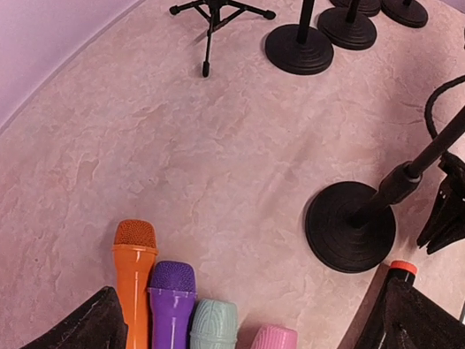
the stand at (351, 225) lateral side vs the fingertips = right
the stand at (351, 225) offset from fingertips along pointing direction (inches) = 8
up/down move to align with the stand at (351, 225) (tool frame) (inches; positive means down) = 5
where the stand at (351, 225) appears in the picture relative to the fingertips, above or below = above
